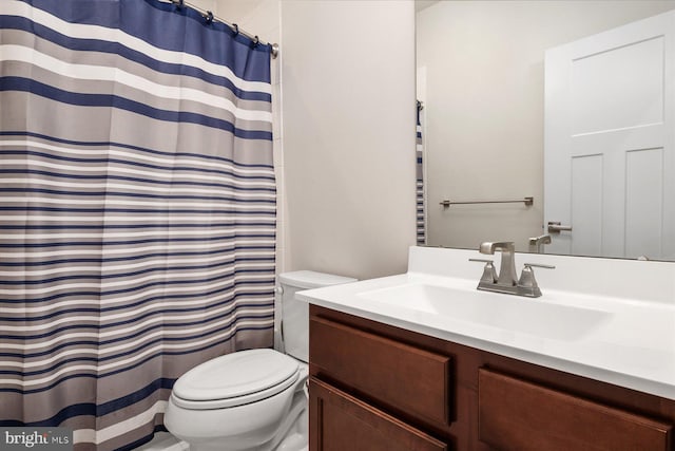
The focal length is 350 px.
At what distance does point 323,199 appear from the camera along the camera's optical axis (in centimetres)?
165

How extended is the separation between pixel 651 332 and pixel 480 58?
36.5 inches

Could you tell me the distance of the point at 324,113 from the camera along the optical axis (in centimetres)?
163

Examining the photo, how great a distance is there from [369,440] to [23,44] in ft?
4.96

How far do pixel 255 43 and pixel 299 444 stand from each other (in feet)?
6.02

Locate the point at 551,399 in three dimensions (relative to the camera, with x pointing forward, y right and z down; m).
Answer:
(0.52, 0.32, 0.26)

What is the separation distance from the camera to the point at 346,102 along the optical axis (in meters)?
1.53

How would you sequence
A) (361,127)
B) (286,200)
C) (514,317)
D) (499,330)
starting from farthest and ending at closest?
(286,200)
(361,127)
(514,317)
(499,330)

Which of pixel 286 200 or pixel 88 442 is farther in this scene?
pixel 286 200

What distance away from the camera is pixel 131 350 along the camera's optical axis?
131 centimetres

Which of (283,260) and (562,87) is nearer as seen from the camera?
(562,87)

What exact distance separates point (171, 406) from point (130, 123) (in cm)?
102

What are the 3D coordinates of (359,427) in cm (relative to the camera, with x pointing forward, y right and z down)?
(80, 5, 46)

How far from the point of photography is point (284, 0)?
1.81m

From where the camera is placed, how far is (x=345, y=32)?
1519mm

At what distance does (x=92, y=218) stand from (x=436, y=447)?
1.29 meters

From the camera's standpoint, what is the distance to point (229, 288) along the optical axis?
1.62 metres

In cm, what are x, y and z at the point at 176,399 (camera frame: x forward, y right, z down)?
(114, -53, 57)

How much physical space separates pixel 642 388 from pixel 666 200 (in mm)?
611

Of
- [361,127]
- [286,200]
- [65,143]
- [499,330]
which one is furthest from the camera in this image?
[286,200]

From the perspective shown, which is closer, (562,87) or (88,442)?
(562,87)

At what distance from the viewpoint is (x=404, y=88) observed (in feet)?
4.33

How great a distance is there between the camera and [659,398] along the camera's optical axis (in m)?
0.45
